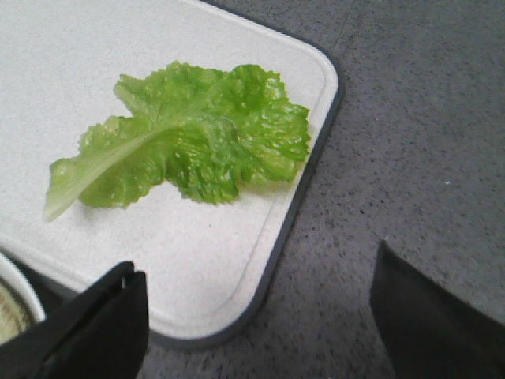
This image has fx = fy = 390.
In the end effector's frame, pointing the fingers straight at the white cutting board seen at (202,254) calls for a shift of 3.1 cm left and 4.6 cm down.
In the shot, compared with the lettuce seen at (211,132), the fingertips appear lower.
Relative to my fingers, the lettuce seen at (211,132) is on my left.
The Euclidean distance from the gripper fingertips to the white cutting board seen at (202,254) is 10.8 cm.
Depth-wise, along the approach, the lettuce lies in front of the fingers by 12.8 cm.
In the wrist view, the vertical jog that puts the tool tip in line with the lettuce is 1.7 cm up.
